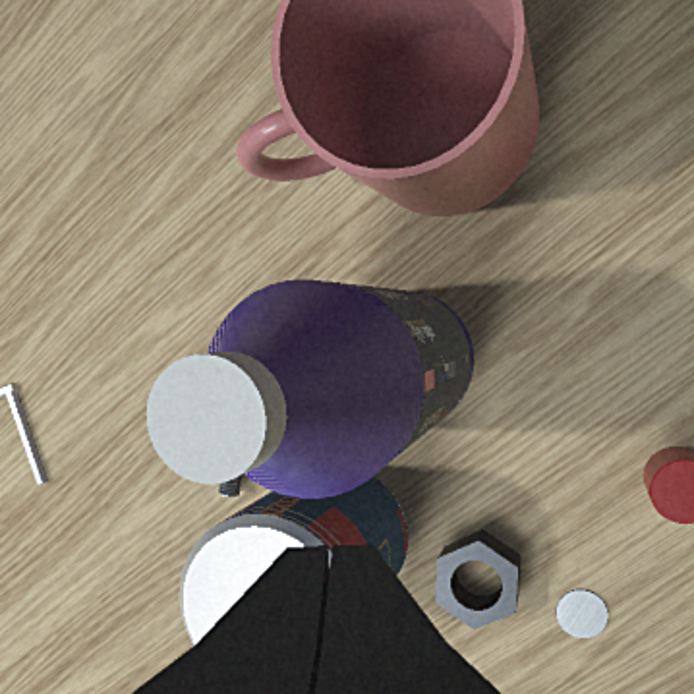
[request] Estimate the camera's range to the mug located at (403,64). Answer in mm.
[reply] 376 mm
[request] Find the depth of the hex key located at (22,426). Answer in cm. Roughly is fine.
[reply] 45 cm
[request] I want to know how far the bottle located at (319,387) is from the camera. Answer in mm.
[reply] 202 mm
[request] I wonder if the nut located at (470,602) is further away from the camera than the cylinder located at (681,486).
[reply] yes
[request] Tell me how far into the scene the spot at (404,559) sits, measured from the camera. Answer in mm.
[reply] 385 mm
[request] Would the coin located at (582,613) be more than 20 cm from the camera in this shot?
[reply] yes
